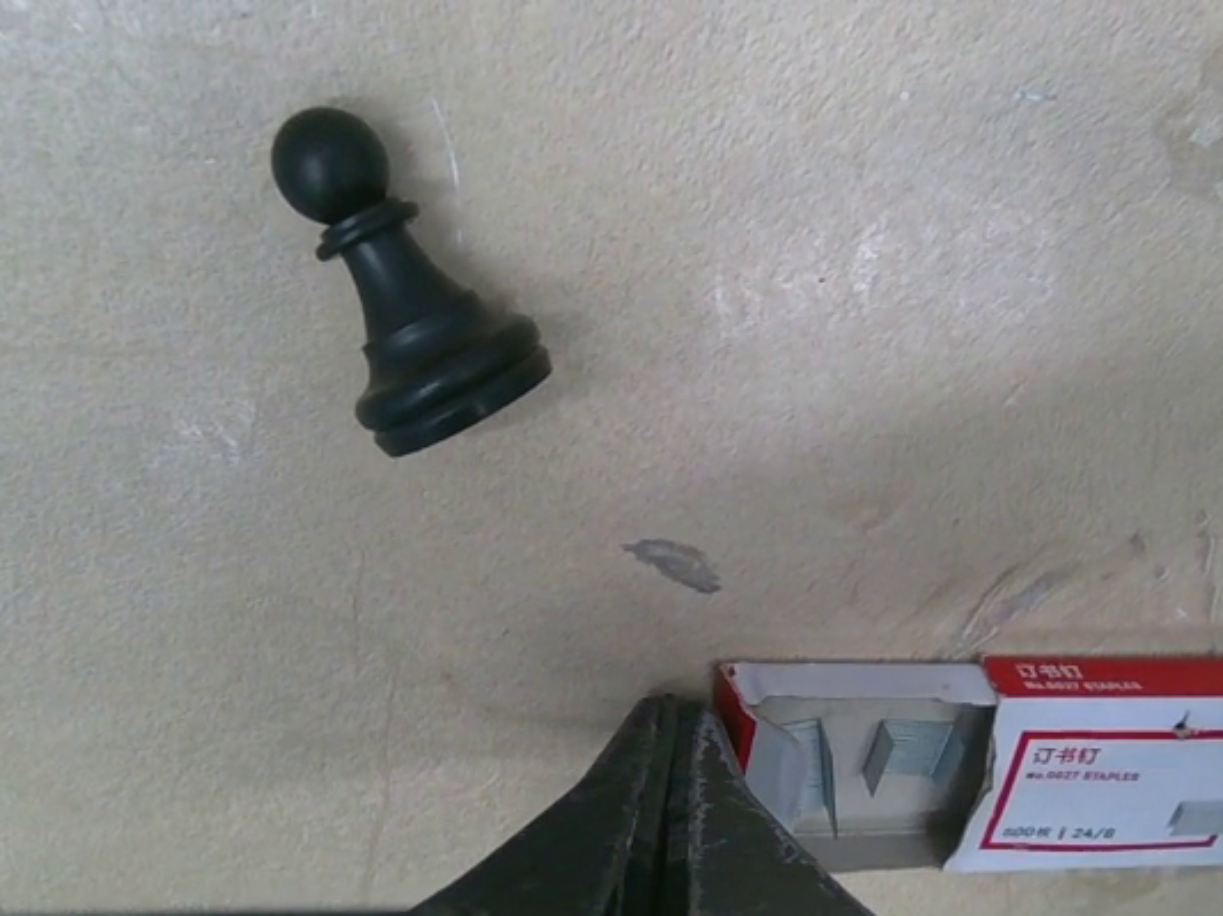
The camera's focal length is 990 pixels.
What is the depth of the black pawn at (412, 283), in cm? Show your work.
True span: about 3.1 cm
Edges: (347, 114), (467, 424)
Apparent span = sqrt((467 - 347)^2 + (424 - 114)^2) = 332 px
Depth = focal length * true span / apparent span = 990 * 3.1 / 332 = 9.2 cm
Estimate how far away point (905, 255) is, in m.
0.12
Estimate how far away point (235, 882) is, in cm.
15.4
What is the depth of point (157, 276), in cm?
10.4
